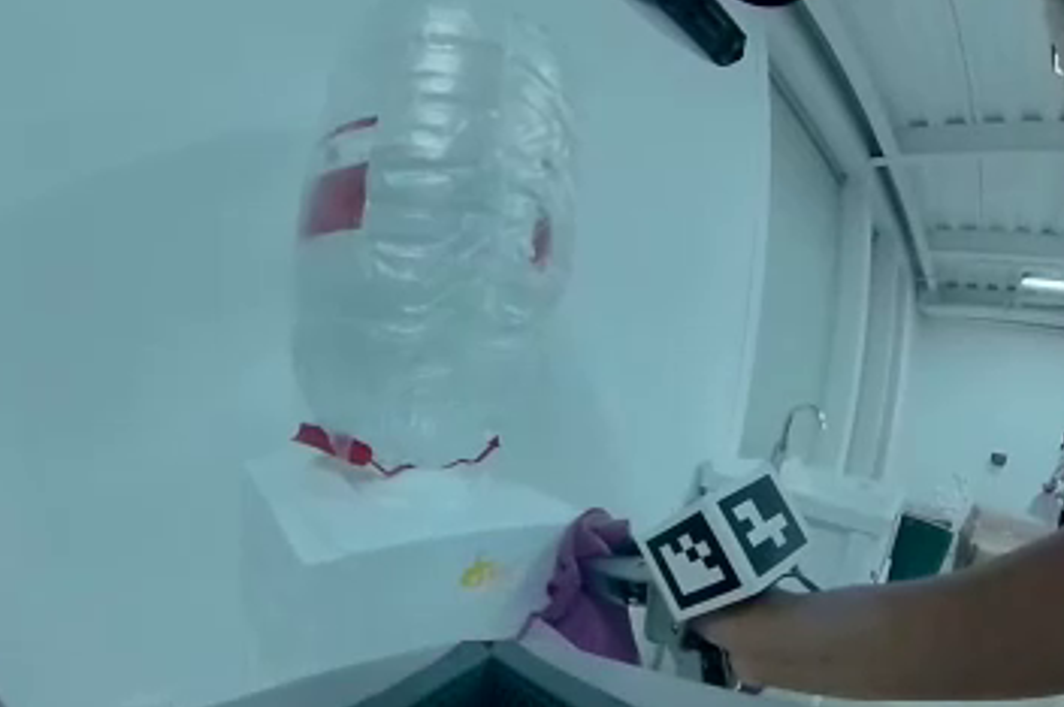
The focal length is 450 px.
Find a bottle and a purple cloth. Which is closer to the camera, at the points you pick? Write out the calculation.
Bottle: pixel (436, 216), depth ≈ 35.4 cm
Purple cloth: pixel (590, 623), depth ≈ 40.4 cm
Comparison: 35.4 < 40.4
Closer: bottle
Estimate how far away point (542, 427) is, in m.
0.898
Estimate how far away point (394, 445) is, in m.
0.405
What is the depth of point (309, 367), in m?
0.404
